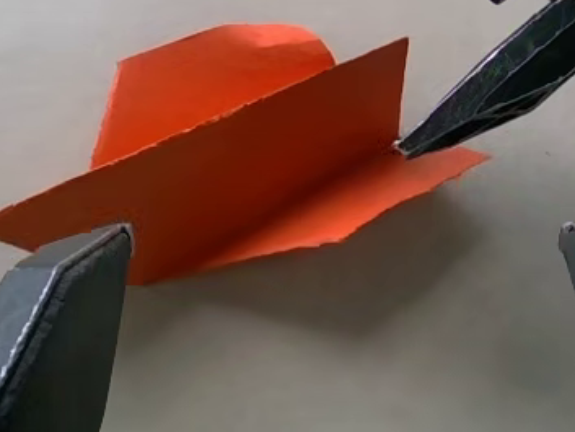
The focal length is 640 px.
Report the depth value at the paper airplane @ column 243, row 158. I need it in meters. Just the number.
Answer: 0.162
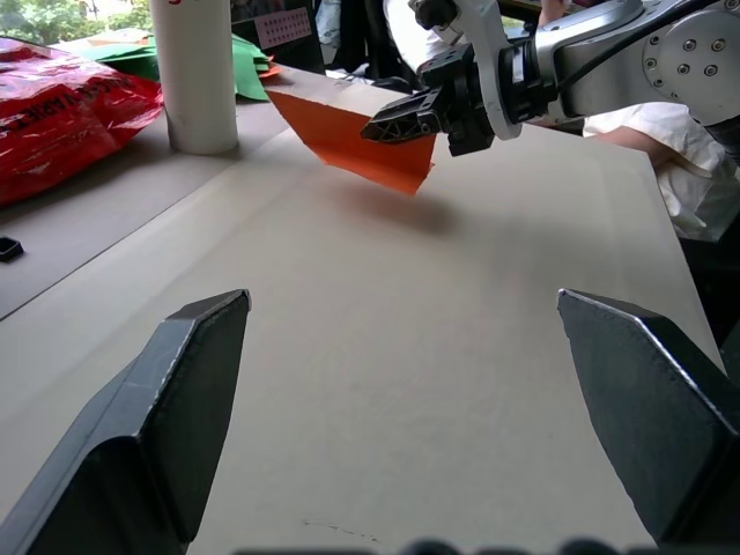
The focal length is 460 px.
Report the depth value at the paper airplane @ column 353, row 135. I need it in meters. Just the number.
Answer: 0.379
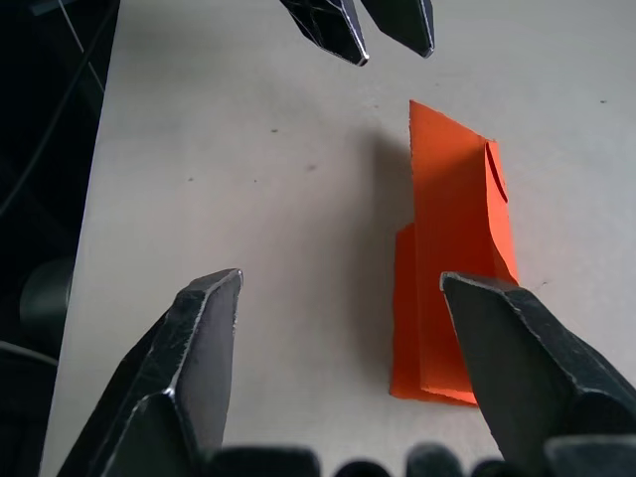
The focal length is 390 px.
Report the depth value at the point at column 121, row 77. I need it in meters. Just the number.
Answer: 0.251
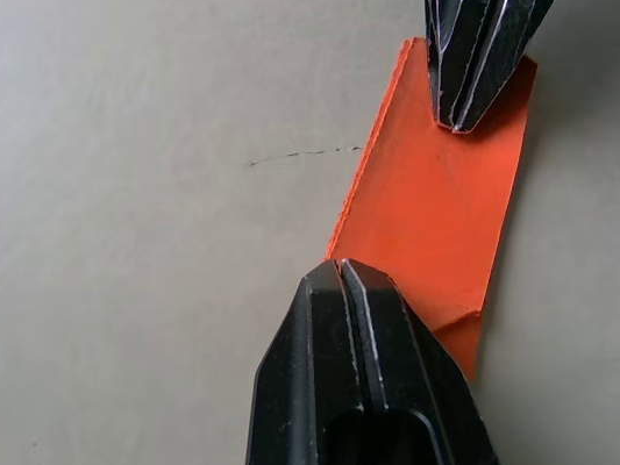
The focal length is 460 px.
Report the depth value at the point at column 581, row 353. I need it in meters. Just the number.
Answer: 0.095
